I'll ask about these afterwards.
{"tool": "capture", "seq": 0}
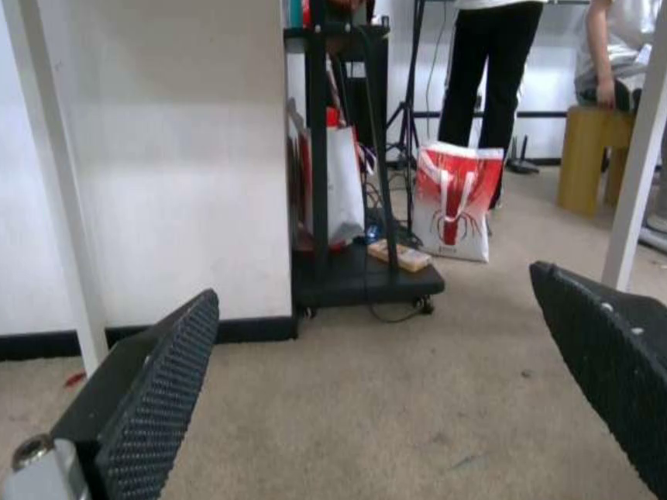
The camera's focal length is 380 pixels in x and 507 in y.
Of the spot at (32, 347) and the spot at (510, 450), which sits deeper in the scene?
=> the spot at (32, 347)
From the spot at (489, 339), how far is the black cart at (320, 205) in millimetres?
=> 491 mm
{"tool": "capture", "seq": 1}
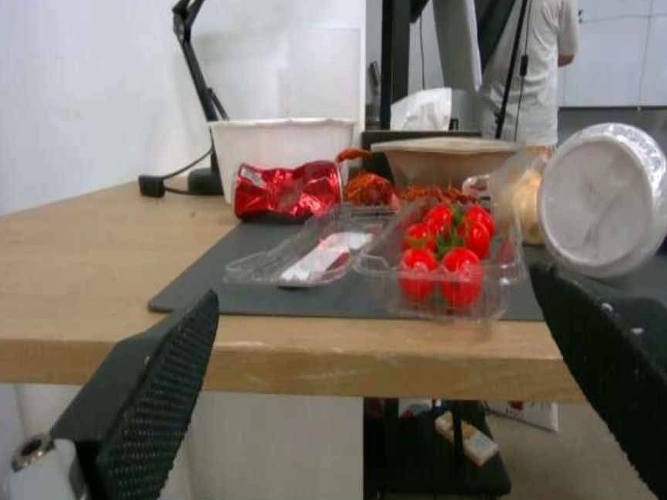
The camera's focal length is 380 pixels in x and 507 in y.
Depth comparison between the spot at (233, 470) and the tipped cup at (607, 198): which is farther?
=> the spot at (233, 470)
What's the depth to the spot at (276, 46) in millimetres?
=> 775 mm
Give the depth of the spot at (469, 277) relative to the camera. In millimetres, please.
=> 195 mm
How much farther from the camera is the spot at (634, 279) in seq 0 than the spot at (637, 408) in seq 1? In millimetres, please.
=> 1130 mm
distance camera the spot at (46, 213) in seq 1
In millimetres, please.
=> 506 mm
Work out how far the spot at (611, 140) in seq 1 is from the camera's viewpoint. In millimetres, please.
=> 247 mm
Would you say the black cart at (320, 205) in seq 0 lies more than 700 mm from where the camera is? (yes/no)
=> yes
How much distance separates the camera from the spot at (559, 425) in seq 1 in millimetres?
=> 1323 mm
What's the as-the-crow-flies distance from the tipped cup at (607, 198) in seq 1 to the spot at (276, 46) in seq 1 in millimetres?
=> 666 mm
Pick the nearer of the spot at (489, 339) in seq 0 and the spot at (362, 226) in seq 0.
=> the spot at (489, 339) in seq 0
